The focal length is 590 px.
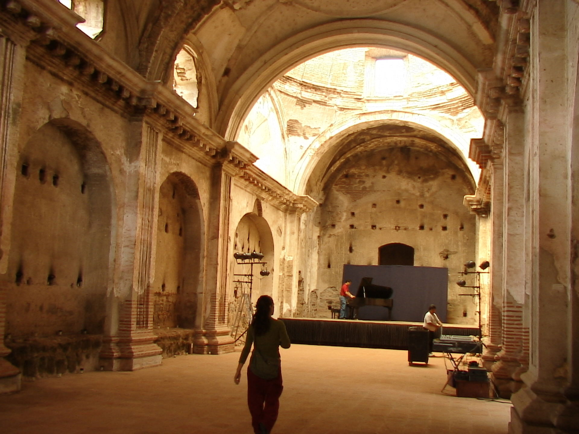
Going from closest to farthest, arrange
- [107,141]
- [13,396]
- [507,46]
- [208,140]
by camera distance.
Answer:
[13,396], [507,46], [107,141], [208,140]

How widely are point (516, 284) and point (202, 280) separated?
269 inches

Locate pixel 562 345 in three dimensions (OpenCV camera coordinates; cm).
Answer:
(234, 110, 507)

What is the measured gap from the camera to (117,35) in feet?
33.2

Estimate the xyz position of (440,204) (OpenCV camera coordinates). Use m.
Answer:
(5.89, -0.48, 23.05)

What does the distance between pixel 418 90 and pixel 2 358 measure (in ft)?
51.5

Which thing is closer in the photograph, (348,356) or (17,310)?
(17,310)

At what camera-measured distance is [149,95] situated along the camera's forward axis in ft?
33.8

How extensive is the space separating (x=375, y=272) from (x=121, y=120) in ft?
45.6

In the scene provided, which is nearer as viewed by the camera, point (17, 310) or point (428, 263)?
point (17, 310)

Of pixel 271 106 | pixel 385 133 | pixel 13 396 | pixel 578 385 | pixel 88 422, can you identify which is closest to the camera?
pixel 578 385

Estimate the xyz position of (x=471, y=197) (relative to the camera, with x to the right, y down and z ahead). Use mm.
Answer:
(5684, -599, 18516)

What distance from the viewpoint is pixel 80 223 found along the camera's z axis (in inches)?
382

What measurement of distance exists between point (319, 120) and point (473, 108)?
16.2 ft

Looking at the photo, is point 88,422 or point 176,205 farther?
point 176,205

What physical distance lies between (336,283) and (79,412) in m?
17.7

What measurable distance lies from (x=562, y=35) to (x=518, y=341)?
15.9 feet

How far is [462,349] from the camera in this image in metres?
8.46

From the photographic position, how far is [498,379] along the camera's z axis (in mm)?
8539

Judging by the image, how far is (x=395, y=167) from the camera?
77.7 feet

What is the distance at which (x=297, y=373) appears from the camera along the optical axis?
1019 cm

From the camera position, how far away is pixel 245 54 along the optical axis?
13594mm

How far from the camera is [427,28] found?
1215 cm
